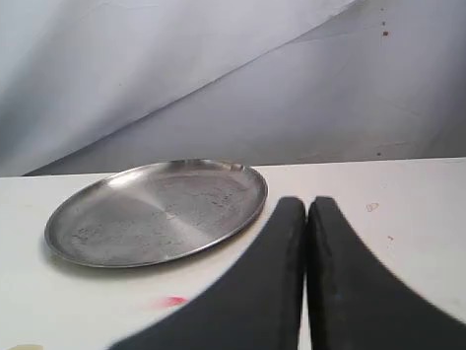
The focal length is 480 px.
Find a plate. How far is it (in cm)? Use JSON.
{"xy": [158, 213], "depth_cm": 62.2}
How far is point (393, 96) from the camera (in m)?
1.005
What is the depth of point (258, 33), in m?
0.948
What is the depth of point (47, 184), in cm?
73.5
